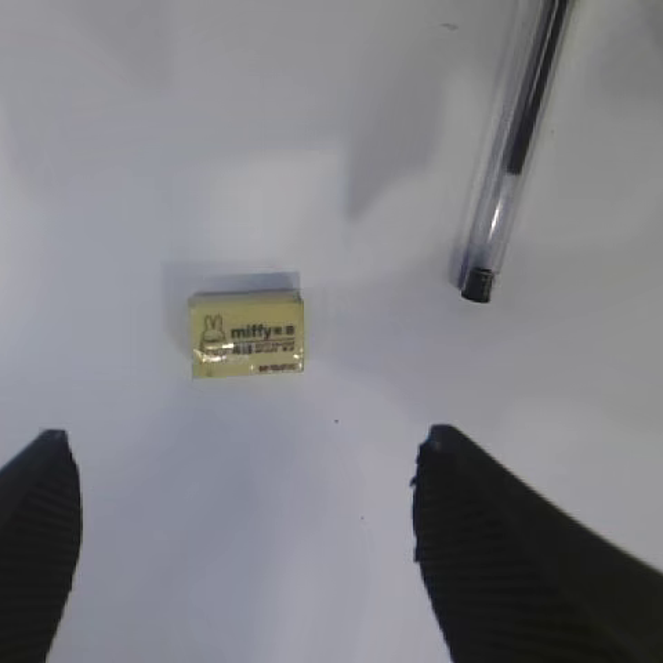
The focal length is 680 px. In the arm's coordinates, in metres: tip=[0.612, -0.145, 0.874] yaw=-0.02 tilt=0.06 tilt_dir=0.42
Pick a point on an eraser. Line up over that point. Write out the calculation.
Eraser: at (243, 332)
Where the gripper would land: (227, 306)
Offset right in the image ≈ 0.004 m
Offset up in the image ≈ -0.007 m
Image right, in the arm's axes = (cos(yaw), sin(yaw)) = (cos(-0.02), sin(-0.02)) = (1.000, -0.020)
Image up, in the arm's axes = (-sin(yaw), cos(yaw)) = (0.020, 1.000)
Move = offset right × image right + offset up × image up = 0.004 × (1.000, -0.020) + (-0.007) × (0.020, 1.000) = (0.004, -0.007) m
New position = tip + move = (0.612, -0.145) + (0.004, -0.007) = (0.616, -0.152) m
Distance to move = √(0.004² + (-0.007)²) = 0.008 m
Lined up already (within 0.02 m)? 0.008 < 0.02, so yes
